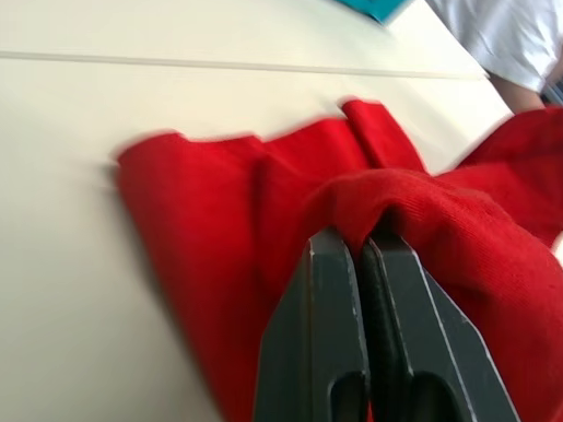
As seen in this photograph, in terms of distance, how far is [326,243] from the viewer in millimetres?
78

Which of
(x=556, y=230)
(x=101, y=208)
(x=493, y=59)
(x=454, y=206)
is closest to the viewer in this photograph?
(x=454, y=206)

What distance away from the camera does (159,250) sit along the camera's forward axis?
0.13 metres

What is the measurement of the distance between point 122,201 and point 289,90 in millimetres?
135

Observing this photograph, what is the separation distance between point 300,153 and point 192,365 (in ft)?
0.38

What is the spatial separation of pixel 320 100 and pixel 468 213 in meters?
0.18

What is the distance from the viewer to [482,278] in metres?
0.09

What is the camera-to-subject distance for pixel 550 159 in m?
0.23

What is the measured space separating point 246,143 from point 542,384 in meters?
0.13

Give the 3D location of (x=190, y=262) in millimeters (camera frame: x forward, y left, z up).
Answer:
(137, 28, -16)

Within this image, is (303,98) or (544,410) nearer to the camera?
(544,410)

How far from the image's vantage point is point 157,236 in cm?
13.5

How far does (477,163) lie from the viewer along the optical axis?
244 mm

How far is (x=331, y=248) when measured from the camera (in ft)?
0.25

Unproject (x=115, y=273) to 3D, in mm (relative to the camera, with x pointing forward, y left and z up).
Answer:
(124, 47, -18)

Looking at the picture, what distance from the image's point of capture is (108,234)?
129 mm

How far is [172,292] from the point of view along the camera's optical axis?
131 mm

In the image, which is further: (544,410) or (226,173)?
(226,173)

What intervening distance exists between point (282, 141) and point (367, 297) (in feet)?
0.47

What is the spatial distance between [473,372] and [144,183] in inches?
4.40

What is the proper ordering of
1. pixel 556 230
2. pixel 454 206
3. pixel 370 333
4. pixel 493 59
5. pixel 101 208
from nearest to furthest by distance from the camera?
1. pixel 370 333
2. pixel 454 206
3. pixel 101 208
4. pixel 556 230
5. pixel 493 59

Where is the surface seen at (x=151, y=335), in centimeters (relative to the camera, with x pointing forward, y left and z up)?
(12.1, 3.6, -3.4)

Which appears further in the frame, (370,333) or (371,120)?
(371,120)
